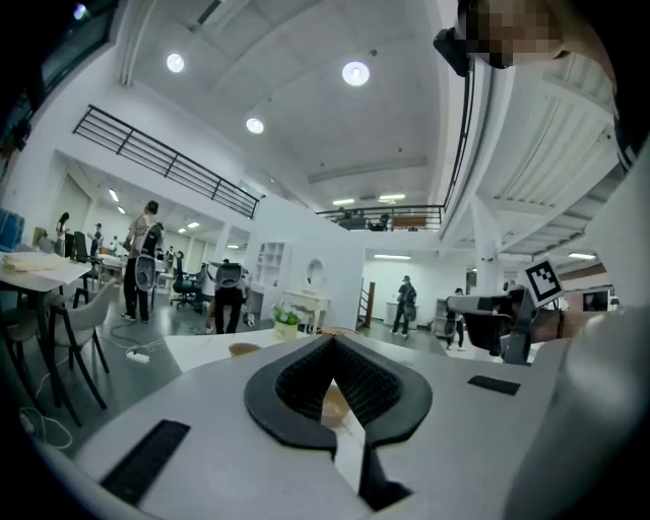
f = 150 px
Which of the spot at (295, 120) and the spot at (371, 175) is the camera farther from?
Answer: the spot at (371, 175)
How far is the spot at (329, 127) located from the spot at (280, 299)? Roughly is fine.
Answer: ~5.1 m
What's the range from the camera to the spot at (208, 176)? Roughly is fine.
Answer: ~3.5 m
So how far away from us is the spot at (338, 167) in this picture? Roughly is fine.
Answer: ~5.6 m
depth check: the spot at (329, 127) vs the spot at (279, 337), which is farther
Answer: the spot at (329, 127)
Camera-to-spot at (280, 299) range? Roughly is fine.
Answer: ~3.3 m
